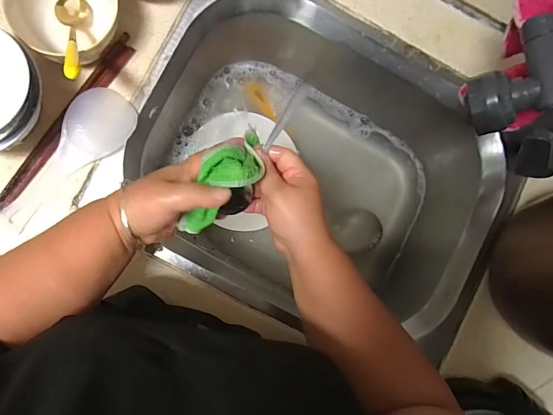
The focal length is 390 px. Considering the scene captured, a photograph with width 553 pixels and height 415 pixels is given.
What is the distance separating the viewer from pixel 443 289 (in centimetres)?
53.5

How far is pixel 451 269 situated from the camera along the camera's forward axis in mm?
545

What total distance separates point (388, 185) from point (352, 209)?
0.248 ft

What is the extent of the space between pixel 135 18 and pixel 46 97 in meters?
0.147

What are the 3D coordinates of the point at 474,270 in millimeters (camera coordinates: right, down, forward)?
(258, 85, 535)

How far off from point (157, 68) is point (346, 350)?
39.2 cm

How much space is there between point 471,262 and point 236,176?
14.44 inches

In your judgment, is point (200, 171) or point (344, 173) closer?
point (200, 171)

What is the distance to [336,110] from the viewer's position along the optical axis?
691mm

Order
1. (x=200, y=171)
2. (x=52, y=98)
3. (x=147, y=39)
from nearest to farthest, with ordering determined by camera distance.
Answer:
(x=200, y=171), (x=52, y=98), (x=147, y=39)

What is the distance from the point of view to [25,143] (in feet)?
1.392

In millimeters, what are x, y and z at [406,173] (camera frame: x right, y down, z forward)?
(222, -58, 702)

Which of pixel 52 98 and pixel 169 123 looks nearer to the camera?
pixel 52 98

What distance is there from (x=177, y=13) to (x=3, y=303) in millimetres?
395

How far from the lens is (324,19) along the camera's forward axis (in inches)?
21.48

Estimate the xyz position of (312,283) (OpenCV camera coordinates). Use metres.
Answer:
(0.033, 0.074, 0.372)

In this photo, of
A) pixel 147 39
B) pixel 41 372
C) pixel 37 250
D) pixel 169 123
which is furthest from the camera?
pixel 169 123

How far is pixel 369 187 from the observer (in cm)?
70.1

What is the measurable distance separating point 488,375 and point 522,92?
38.2cm

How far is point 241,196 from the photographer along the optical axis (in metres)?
0.415

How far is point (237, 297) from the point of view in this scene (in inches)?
18.58

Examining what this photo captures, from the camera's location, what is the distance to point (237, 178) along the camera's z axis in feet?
1.134
